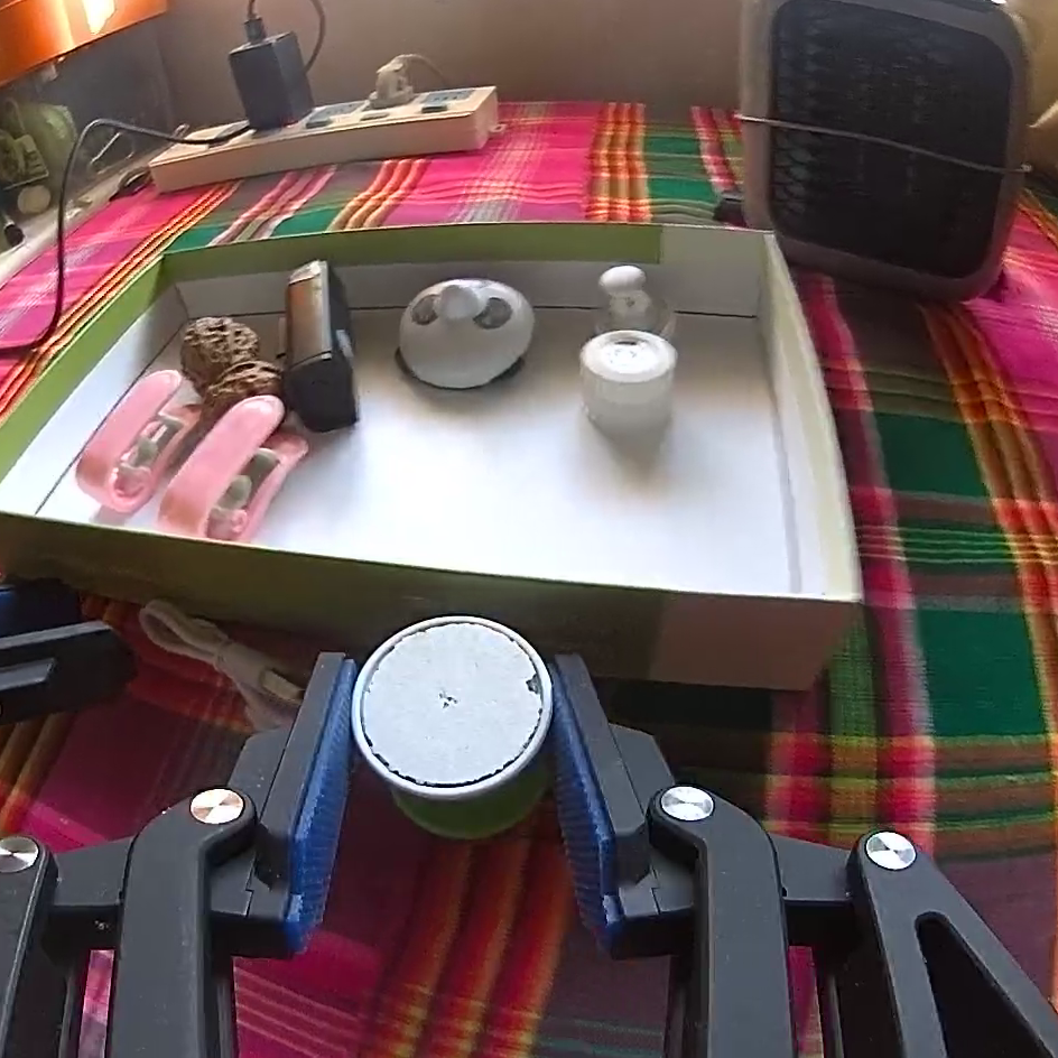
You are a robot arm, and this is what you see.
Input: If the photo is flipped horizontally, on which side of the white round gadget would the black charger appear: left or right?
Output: right
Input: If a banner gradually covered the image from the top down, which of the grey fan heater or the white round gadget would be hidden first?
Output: the grey fan heater
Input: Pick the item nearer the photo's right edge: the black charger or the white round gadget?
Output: the white round gadget
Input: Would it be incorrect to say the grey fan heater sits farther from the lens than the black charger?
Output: yes
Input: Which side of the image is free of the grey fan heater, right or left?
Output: left
